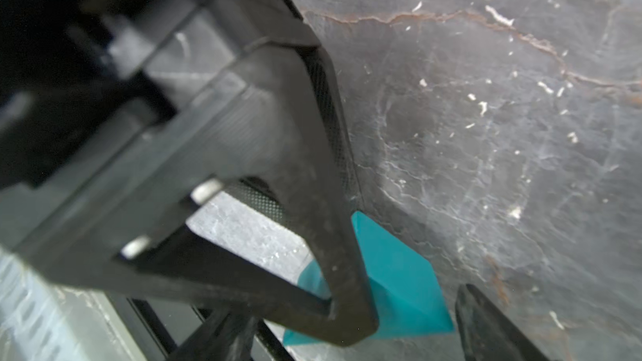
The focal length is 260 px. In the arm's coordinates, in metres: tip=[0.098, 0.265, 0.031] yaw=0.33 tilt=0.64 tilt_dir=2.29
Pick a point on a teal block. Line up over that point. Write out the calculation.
Teal block: at (399, 270)
Where the gripper would land: (359, 297)
Error right in the image ≈ 0.016 m
Error up in the image ≈ 0.012 m
Image right, in the arm's axes = (cos(yaw), sin(yaw)) = (cos(0.33), sin(0.33)) = (0.946, 0.324)
Image up, in the arm's axes = (-sin(yaw), cos(yaw)) = (-0.324, 0.946)
Move = error right · image right + error up · image up = 0.016 · (0.946, 0.324) + 0.012 · (-0.324, 0.946) = (0.011, 0.017) m
Goal = tip + move = (0.098, 0.265) + (0.011, 0.017) = (0.109, 0.282) m
Distance to move = √(0.011² + 0.017²) = 0.02025 m
Lined up before the move (within 0.02 m)? 0.02025 ≥ 0.02, so no
